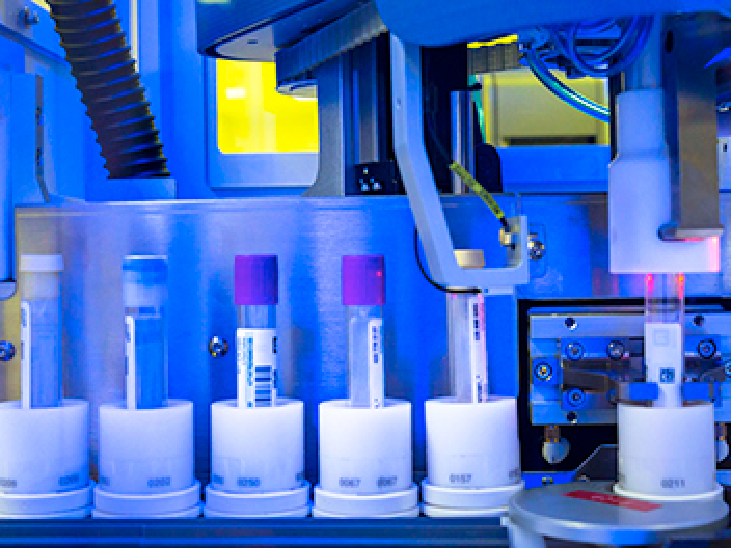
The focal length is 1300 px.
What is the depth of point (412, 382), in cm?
49.6
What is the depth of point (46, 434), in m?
0.463
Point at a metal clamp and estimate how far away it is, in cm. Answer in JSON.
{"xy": [430, 192], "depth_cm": 43.4}
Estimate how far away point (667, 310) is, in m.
0.439
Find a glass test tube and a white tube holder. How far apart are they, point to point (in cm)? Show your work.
Glass test tube: pixel (146, 331), depth ~ 47.0 cm
White tube holder: pixel (146, 461), depth ~ 45.9 cm
Offset in the image plane ~ 4.6 cm
Depth offset = 47.0 - 45.9 = 1.1 cm
Total distance = sqrt(offset in the image plane**2 + depth offset**2) = sqrt(4.6**2 + 1.1**2) = 4.7 cm
